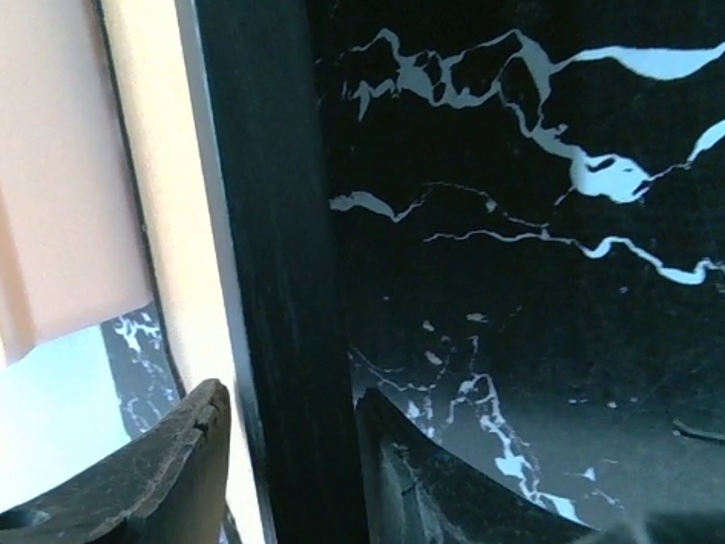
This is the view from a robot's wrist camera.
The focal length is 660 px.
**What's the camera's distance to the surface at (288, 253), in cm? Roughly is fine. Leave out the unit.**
11

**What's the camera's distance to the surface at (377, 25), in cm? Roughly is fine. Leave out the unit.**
22

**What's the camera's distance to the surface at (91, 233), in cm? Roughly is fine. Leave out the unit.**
40

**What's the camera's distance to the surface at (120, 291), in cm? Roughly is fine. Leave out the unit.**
41

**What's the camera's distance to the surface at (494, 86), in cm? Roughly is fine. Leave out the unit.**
19

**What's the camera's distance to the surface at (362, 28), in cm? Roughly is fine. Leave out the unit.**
22

